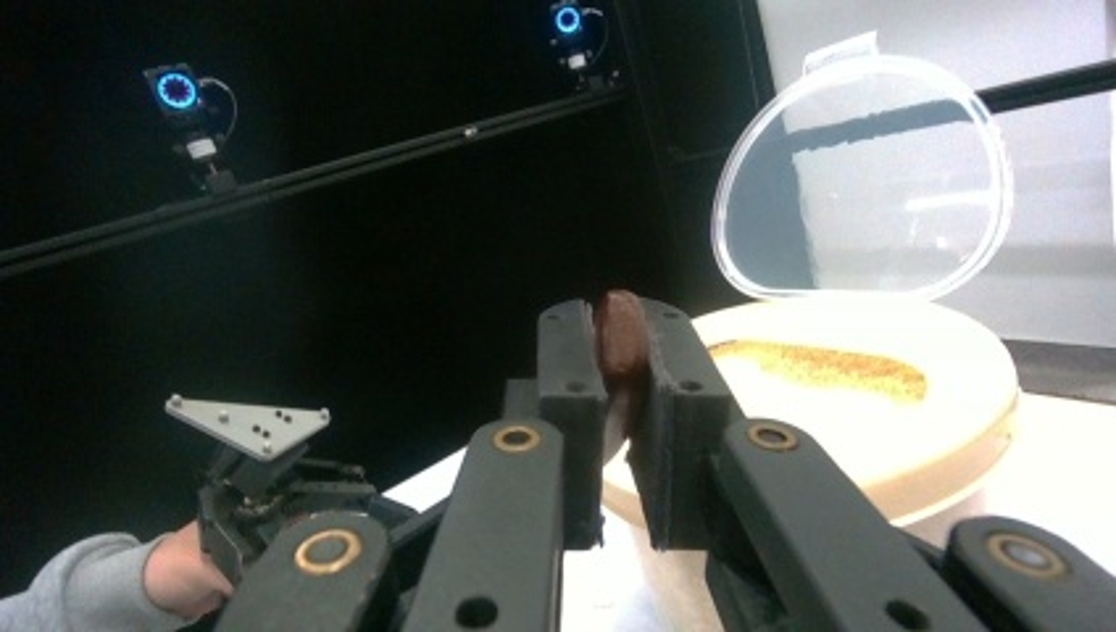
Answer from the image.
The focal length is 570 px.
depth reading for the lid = 0.301 m
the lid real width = 0.158 m
